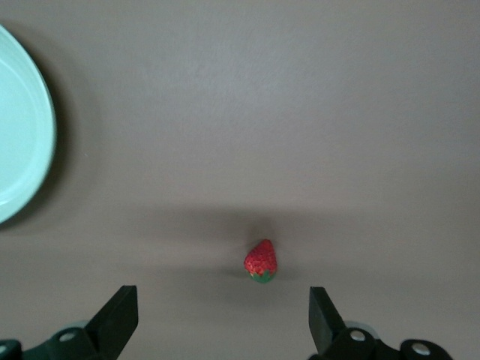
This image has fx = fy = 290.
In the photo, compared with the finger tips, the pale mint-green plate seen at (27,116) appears higher.
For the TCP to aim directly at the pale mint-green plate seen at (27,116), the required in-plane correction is 17.9 centimetres left and 11.3 centimetres up.
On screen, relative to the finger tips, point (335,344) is lower.
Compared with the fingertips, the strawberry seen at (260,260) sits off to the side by 2.6 centimetres right.
